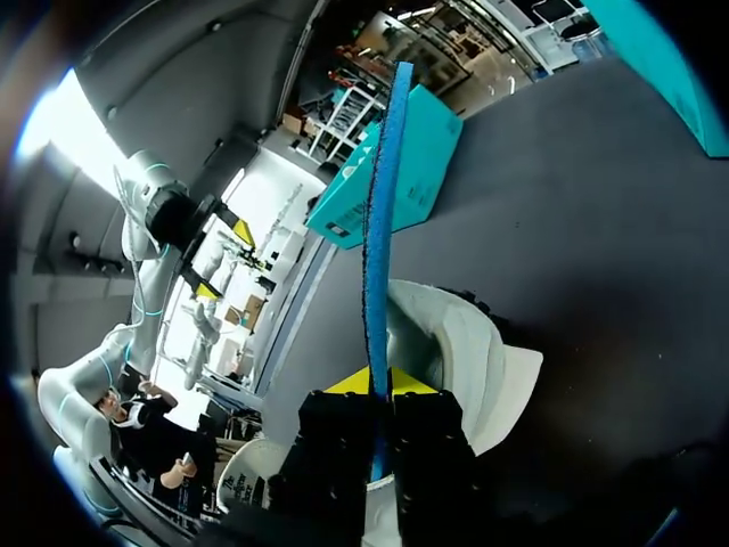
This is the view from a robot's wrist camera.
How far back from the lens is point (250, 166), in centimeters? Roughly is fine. around 397 cm
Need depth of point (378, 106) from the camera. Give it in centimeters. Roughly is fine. around 278 cm
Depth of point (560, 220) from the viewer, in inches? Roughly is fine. around 7 in
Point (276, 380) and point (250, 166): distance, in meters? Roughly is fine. around 4.83 m
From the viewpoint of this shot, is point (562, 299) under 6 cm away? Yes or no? no
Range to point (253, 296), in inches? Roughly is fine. around 153 in
